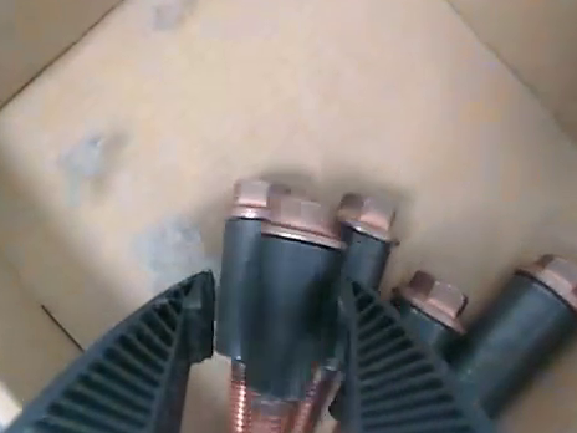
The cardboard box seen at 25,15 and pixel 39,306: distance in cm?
about 7.7 cm

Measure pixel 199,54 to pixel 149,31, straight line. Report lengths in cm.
about 1.6 cm

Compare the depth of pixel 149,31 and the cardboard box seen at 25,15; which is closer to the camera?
the cardboard box seen at 25,15

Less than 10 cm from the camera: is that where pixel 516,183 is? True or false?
false

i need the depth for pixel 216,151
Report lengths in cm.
about 16.5 cm

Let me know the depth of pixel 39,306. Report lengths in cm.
about 15.4 cm

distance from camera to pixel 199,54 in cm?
about 16.8 cm

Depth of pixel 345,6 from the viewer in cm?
about 17.0 cm

